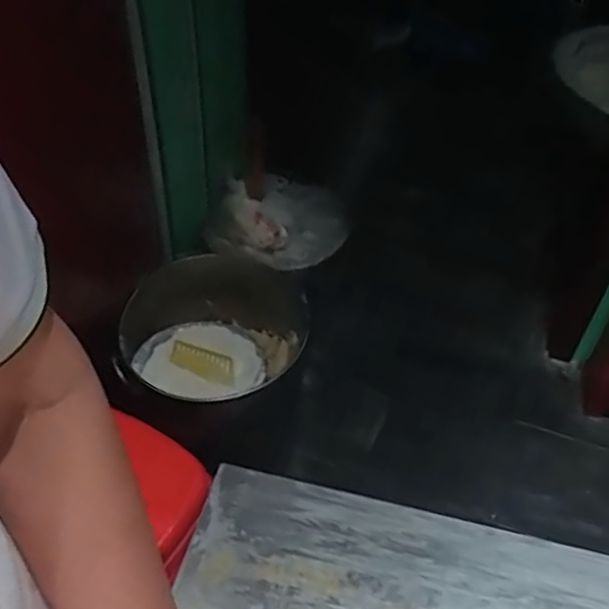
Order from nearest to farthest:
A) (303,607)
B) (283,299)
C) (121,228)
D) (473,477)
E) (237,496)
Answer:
1. (303,607)
2. (237,496)
3. (121,228)
4. (283,299)
5. (473,477)

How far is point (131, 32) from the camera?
1227 millimetres

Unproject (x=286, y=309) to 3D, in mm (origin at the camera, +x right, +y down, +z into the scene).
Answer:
(-43, 12, 1508)

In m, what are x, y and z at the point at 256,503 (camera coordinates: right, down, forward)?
(-0.047, 0.195, 0.633)

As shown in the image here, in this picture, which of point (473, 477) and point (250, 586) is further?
point (473, 477)

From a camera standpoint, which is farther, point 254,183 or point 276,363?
point 254,183

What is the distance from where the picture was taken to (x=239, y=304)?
5.221 feet

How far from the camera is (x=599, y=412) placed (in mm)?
1771

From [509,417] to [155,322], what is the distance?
3.169ft

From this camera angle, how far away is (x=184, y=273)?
151.7 centimetres

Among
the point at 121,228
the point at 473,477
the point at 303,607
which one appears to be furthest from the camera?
the point at 473,477

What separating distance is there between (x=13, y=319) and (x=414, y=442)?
1.495 meters

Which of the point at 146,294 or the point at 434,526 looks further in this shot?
the point at 146,294

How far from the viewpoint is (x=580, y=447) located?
1.648 meters

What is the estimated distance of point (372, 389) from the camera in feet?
5.615

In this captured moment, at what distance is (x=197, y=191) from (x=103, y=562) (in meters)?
1.424

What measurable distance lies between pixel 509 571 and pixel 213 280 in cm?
107.6

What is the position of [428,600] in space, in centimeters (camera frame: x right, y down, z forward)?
(11.0, 26.3, 57.4)

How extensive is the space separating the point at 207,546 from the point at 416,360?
117.3 centimetres

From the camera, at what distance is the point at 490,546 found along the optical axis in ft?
1.998

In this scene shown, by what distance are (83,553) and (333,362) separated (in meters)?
1.356

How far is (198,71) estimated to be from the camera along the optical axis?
1567mm

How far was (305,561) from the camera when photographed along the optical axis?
59.5cm
